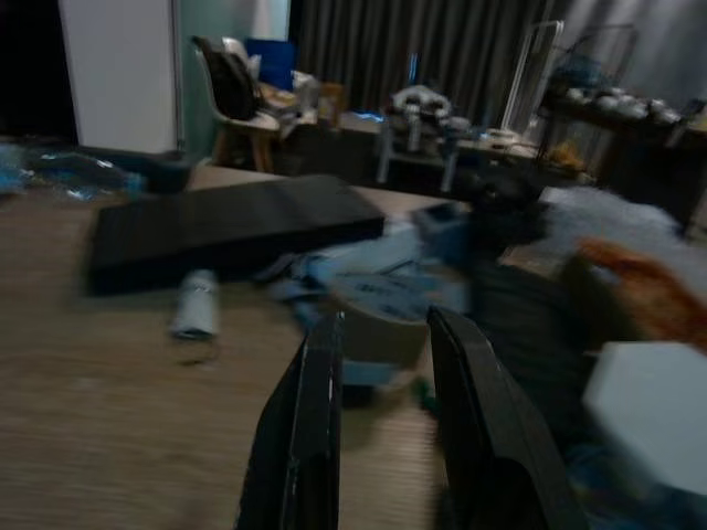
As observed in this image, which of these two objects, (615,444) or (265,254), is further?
(265,254)

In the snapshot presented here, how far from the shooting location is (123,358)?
0.264 metres

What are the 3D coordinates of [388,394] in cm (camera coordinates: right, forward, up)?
(2.0, 26.3, -7.9)

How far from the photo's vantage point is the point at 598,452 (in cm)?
20.1

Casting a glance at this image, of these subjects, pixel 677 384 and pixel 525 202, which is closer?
pixel 677 384

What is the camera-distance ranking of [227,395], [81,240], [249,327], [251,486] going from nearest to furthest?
[251,486] → [227,395] → [249,327] → [81,240]

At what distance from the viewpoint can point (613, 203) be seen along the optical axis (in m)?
0.466

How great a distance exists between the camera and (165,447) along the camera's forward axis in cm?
21.0

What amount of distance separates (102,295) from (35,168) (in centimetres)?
22.9

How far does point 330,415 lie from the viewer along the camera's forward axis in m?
0.074

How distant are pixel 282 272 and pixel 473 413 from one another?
0.966 feet

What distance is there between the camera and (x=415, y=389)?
269 millimetres

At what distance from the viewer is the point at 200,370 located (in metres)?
0.262

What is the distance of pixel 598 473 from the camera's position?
0.202 meters

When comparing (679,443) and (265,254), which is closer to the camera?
(679,443)

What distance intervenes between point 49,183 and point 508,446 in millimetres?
537

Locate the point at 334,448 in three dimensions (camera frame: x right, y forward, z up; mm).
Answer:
(-3, 71, -30)

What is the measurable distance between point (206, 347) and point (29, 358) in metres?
0.095

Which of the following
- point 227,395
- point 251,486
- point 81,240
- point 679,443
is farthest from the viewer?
point 81,240

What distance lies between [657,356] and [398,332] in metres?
0.127

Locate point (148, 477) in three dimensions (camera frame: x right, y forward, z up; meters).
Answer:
(-0.090, 0.196, -0.095)

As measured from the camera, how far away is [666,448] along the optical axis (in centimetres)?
17.3

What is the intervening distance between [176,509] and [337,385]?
147mm
